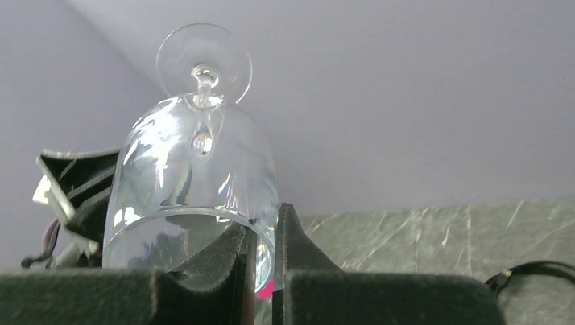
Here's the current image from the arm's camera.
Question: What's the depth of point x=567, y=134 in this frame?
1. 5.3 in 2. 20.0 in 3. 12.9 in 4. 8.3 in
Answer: 2.

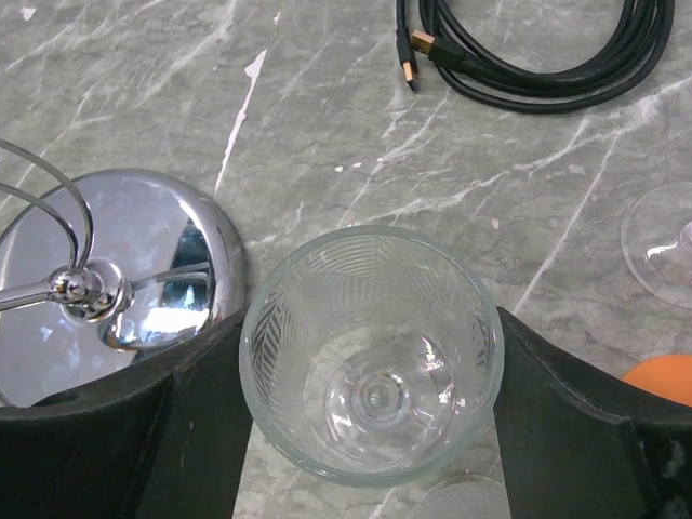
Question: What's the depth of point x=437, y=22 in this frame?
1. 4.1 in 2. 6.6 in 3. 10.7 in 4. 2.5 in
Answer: 3.

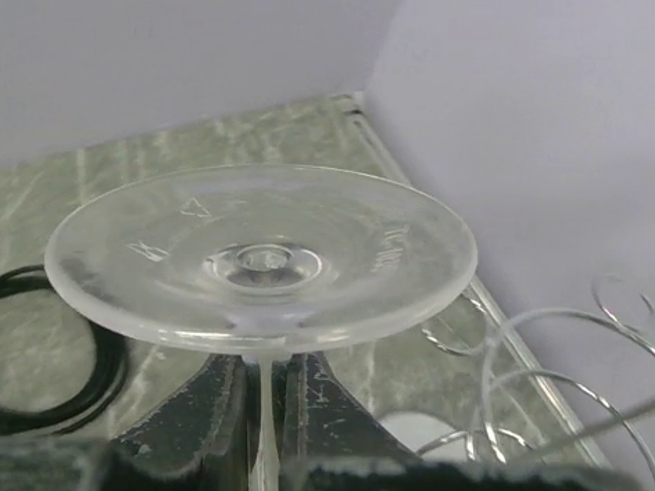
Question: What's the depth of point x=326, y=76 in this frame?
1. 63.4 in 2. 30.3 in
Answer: 2.

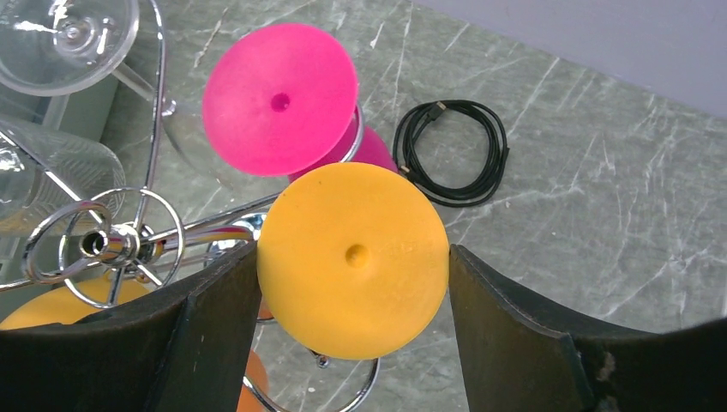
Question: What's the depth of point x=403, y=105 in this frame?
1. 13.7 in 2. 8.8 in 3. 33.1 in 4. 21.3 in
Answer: 4.

